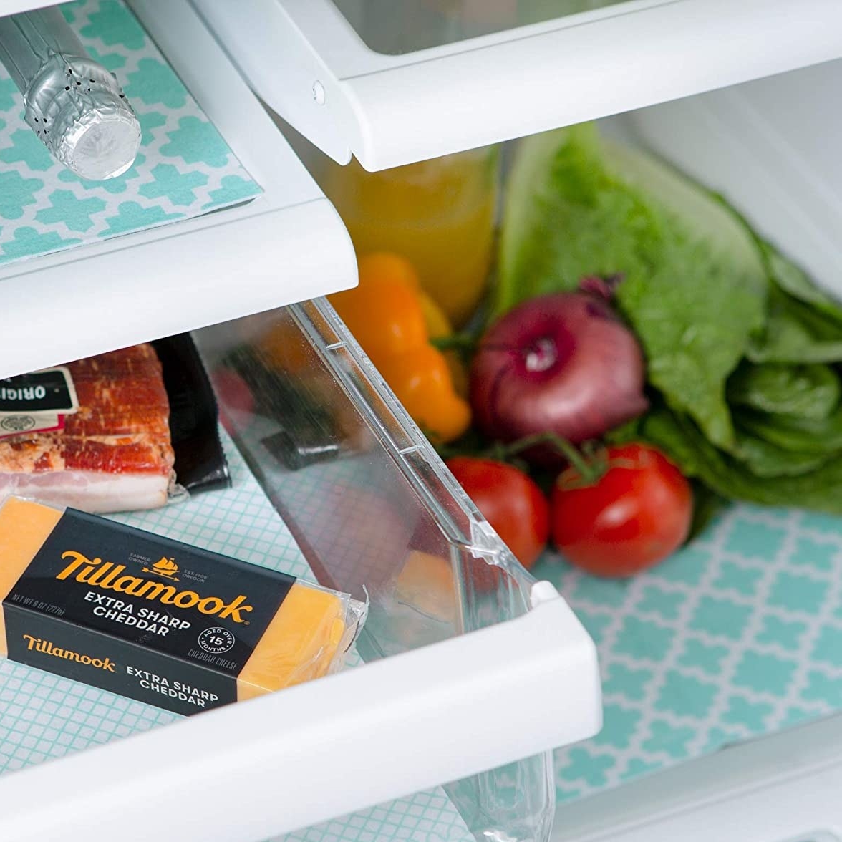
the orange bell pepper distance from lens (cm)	98.3
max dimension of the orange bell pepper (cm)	9.8
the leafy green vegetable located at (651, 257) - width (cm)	14.6
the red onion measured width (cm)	8.4
